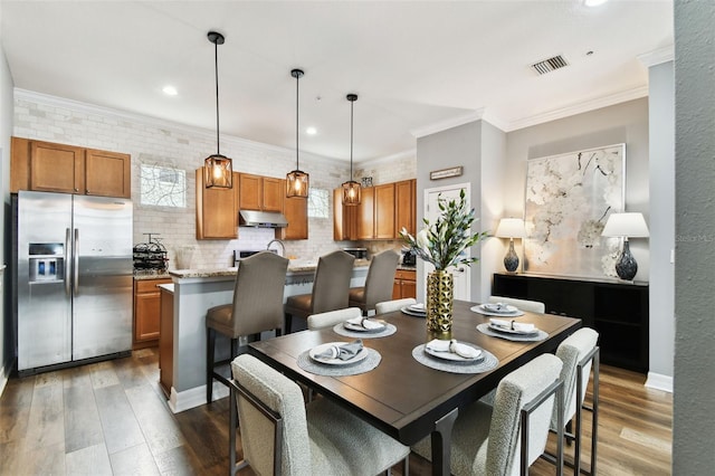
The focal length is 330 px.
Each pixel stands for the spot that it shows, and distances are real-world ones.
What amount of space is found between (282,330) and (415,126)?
3.33 metres

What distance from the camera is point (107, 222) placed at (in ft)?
11.6

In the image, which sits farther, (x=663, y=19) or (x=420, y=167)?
(x=420, y=167)

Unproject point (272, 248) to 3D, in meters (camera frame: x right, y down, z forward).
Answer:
(-1.44, 0.18, 5.56)

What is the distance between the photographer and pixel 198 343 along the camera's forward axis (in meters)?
2.65

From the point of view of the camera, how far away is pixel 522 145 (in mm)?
4438

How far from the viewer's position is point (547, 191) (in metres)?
4.13

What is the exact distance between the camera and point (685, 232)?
17.4 inches

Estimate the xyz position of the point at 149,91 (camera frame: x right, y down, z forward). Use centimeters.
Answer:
(-225, -158, 356)

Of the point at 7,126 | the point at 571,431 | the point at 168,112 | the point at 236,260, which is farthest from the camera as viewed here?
the point at 236,260

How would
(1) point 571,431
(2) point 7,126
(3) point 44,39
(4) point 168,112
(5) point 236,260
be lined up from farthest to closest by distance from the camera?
(5) point 236,260
(4) point 168,112
(2) point 7,126
(3) point 44,39
(1) point 571,431

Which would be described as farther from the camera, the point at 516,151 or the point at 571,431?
the point at 516,151

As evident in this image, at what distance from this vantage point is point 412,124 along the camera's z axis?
4566 mm

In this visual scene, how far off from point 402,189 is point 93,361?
4592 mm

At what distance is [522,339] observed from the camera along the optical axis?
167 cm

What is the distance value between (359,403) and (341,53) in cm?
282

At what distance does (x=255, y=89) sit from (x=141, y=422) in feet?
10.4

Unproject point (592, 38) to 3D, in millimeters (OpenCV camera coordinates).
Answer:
(1892, -1605, 2654)

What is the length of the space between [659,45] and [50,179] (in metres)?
5.85

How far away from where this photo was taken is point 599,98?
3.70m

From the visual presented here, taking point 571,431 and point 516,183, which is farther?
point 516,183

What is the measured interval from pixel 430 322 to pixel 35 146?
4271mm

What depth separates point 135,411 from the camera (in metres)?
2.45
